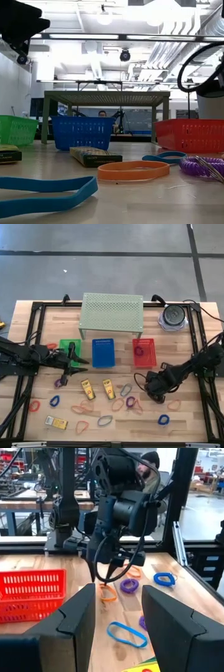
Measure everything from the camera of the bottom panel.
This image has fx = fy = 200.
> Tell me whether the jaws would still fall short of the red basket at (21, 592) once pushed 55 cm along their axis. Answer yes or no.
no
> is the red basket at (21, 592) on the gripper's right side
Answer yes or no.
no
